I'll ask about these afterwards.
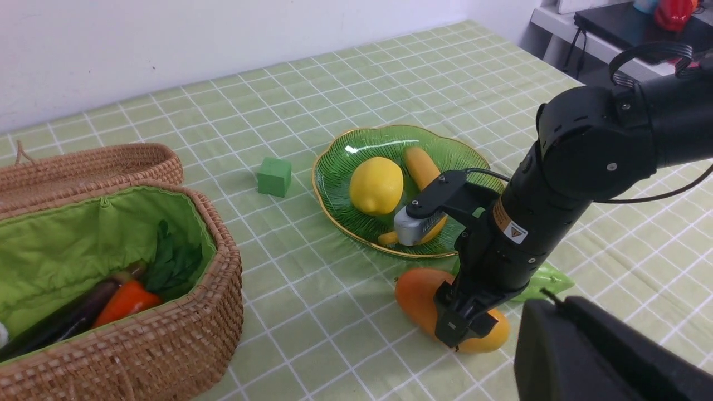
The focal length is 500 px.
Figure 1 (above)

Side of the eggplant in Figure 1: left.
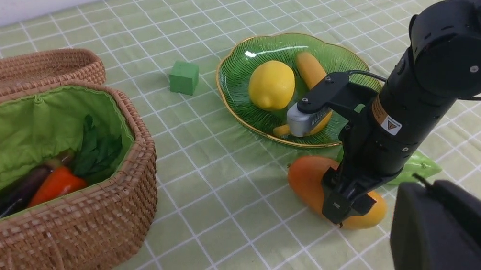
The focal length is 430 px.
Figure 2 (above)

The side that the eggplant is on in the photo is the left.
